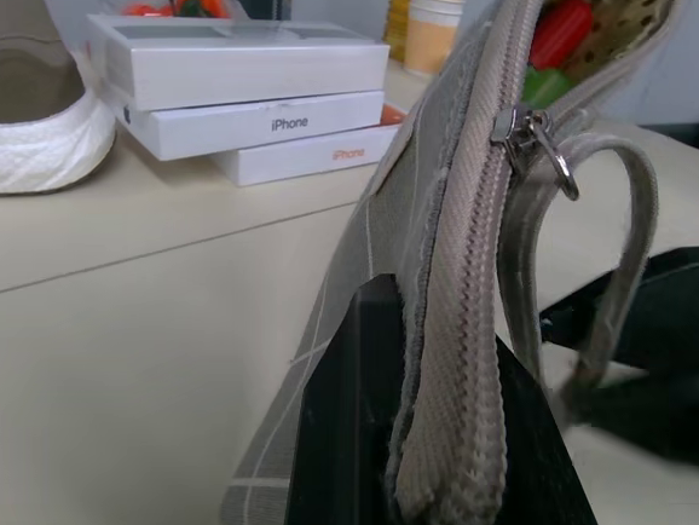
Operator: Depth ordering question: pixel (x=209, y=219) in front of pixel (x=354, y=326) relative to the camera?
A) No
B) Yes
Robot: A) No
Operator: How much larger is the depth of pixel (x=188, y=132) than that of pixel (x=84, y=267)?
A) 1.9 inches
B) 1.1 inches
Robot: A) 1.9 inches
Operator: In this picture, how far from the camera is pixel (x=299, y=212)?
A) 11.9 inches
B) 21.0 inches
Robot: A) 11.9 inches
Operator: Which is closer to the camera if you compare pixel (x=308, y=111) and pixel (x=252, y=369)?
A) pixel (x=252, y=369)
B) pixel (x=308, y=111)
Robot: A) pixel (x=252, y=369)
